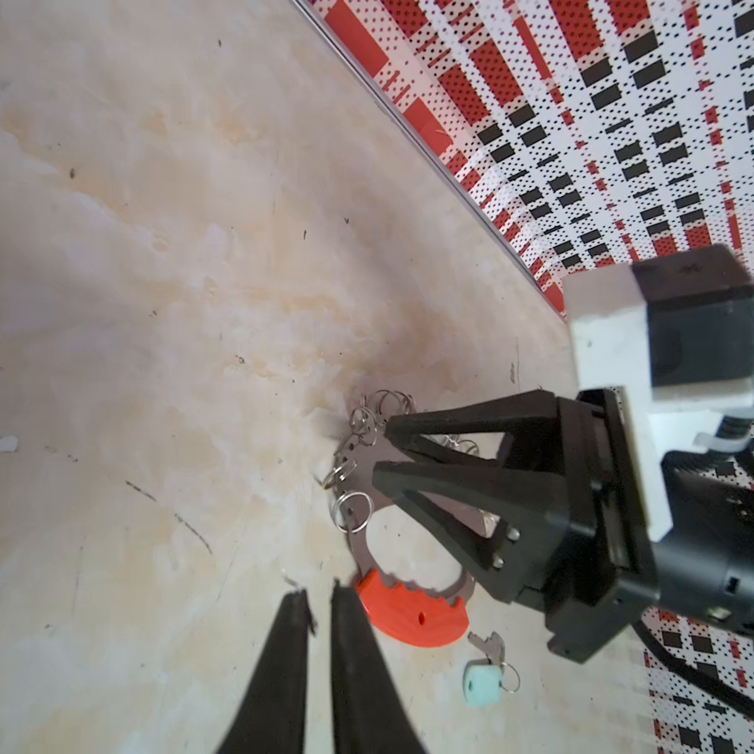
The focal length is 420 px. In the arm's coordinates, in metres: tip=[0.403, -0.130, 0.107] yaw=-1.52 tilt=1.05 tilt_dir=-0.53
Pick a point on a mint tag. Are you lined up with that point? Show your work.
Mint tag: at (481, 682)
Going straight down, the gripper lands at: (137, 586)
Gap right in the picture ≈ 0.254 m
Gap up in the picture ≈ -0.076 m
Picture right, in the arm's axes = (cos(yaw), sin(yaw)) = (cos(-1.52), sin(-1.52)) = (0.051, -0.999)
Picture up, in the arm's axes = (-sin(yaw), cos(yaw)) = (0.999, 0.051)
Move = gap right × picture right + gap up × picture up = 0.254 × (0.051, -0.999) + (-0.076) × (0.999, 0.051) = (-0.063, -0.258) m
Goal = tip + move = (0.403, -0.130) + (-0.063, -0.258) = (0.340, -0.388) m
Distance to move = √((-0.063)² + (-0.258)²) = 0.266 m
Lined up (within 0.02 m)? 0.266 ≥ 0.02, so no
